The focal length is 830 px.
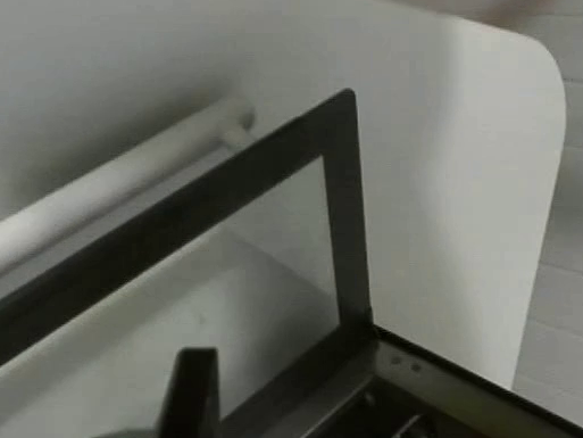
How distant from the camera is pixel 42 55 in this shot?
1.189 ft

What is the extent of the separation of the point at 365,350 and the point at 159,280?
0.149m

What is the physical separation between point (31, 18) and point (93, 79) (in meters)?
0.038

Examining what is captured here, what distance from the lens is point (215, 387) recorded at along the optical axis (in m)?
0.142

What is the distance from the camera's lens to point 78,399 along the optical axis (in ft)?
1.349

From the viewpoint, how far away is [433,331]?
0.611 m

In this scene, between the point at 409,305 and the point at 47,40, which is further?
the point at 409,305

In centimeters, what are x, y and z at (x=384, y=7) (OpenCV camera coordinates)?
(5.4, -12.3, 49.8)

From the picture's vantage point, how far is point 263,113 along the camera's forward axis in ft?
1.479

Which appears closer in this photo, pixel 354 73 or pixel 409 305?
pixel 354 73

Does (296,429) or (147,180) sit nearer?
(147,180)

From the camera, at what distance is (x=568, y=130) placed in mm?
1060

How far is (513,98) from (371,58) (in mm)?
158

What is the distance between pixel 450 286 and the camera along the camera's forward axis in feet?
2.006

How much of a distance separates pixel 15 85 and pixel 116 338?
135 mm

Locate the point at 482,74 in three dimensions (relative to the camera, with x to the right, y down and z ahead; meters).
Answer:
(0.130, -0.098, 0.579)

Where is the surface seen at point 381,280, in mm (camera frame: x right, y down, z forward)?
(60, 41, 554)

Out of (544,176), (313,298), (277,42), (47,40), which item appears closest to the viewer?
(47,40)

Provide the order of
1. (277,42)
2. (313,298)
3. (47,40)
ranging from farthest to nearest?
(313,298), (277,42), (47,40)

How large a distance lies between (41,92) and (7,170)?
0.120ft

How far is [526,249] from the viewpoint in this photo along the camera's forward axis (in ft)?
2.210

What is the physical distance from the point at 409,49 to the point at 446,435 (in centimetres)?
23.4

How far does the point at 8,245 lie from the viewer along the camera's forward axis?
34.6 centimetres
